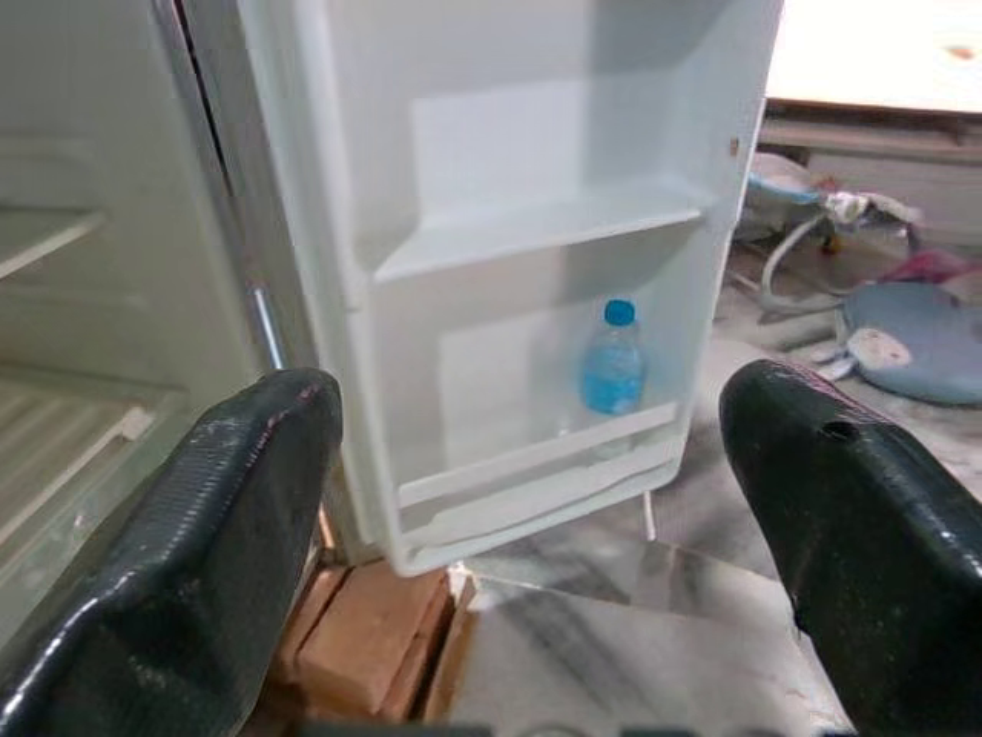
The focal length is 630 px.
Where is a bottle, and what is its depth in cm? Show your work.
Location: (616, 367)
Endpoints: (585, 353), (644, 361)
Apparent span = √((644 − 585)² + (361 − 353)²) = 60 px
Real span ≈ 6.5 cm
Distance from the camera = focal length × real span / apparent span = 630 × 6.5 / 60 = 68.2 cm
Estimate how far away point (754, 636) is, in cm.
90.8
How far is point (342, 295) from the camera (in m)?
0.462
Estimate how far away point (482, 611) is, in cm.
94.5
